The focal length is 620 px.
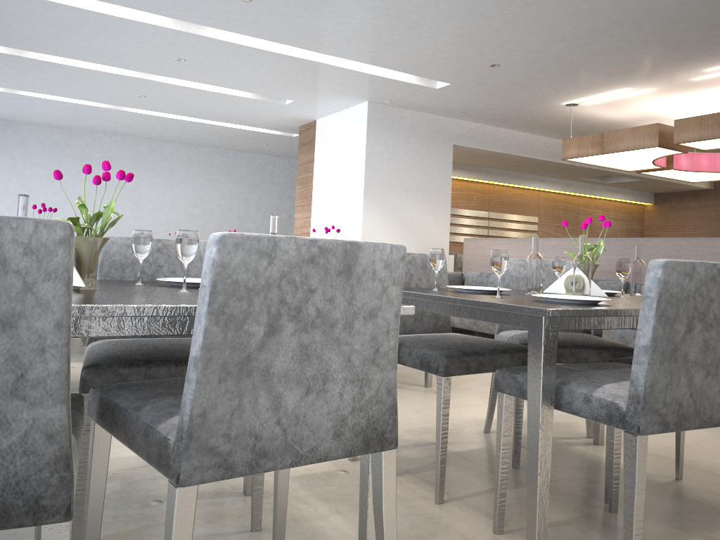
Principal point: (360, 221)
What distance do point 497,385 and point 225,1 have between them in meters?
3.63

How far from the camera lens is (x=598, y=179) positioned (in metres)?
10.3

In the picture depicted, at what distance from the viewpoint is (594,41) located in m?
4.85

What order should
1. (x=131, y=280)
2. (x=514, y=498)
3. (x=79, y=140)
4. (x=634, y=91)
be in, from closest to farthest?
(x=131, y=280), (x=514, y=498), (x=634, y=91), (x=79, y=140)

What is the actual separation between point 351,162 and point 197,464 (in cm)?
641

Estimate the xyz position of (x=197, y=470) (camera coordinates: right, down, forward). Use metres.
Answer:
(-0.24, 0.37, 0.92)

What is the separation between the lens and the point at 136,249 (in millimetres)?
1547

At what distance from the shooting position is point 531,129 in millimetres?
8051

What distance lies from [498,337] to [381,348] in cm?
164

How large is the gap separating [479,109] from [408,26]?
2.64 meters

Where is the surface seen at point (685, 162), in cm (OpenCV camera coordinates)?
(371, -67, 709)

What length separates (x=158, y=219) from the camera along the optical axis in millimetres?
10242

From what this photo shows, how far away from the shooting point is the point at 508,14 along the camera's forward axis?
440 cm

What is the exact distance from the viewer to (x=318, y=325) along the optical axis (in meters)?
1.04

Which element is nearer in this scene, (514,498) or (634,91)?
(514,498)

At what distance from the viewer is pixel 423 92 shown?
6555mm

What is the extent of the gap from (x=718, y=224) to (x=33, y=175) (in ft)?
36.1

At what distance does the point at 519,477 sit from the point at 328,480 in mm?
672

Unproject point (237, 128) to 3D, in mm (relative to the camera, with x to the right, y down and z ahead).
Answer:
(-1766, -1335, 8949)

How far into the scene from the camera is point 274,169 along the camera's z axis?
11.3 metres

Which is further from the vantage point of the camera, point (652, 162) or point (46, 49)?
point (652, 162)

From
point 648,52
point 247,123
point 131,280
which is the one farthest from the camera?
point 247,123

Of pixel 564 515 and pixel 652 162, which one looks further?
pixel 652 162
